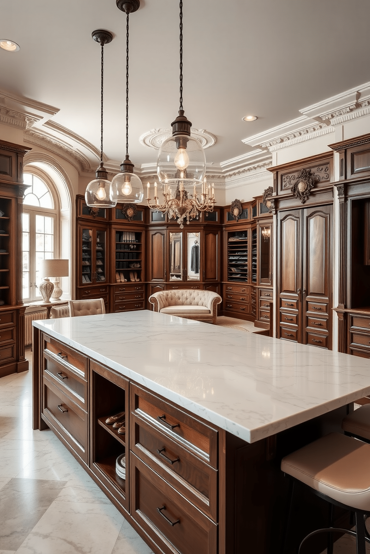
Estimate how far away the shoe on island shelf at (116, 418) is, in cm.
197.7
